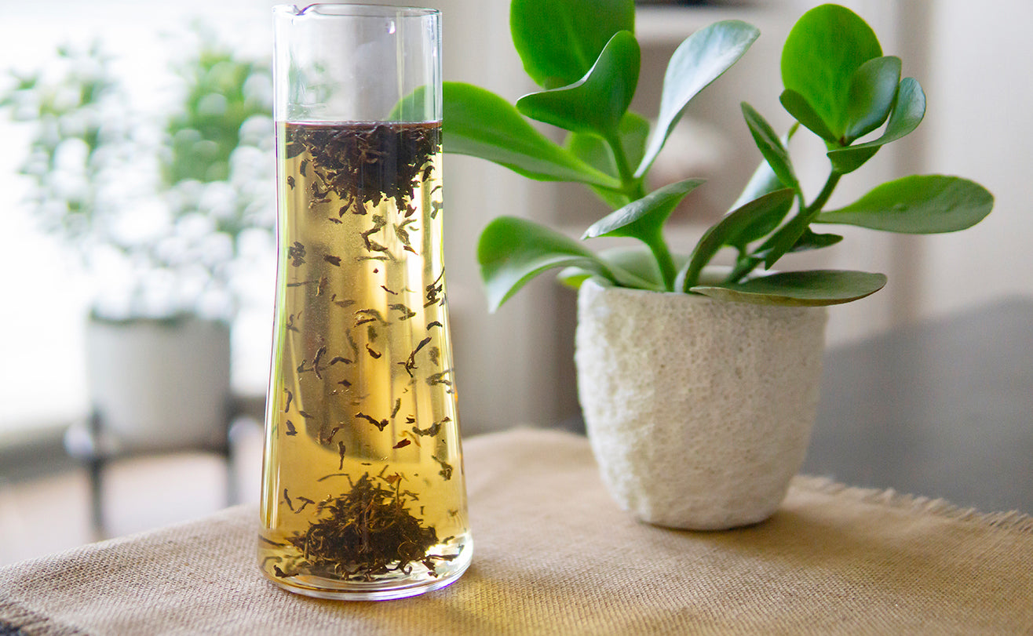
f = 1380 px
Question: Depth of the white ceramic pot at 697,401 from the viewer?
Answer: 637 mm

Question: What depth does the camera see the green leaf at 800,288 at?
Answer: 603 mm

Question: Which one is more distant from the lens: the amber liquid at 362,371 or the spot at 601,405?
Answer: the spot at 601,405

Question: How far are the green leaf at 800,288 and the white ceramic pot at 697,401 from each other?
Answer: 74 mm

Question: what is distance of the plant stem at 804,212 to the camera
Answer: 617 mm

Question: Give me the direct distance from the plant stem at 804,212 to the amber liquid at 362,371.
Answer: 210 mm

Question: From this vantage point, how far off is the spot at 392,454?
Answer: 577 mm

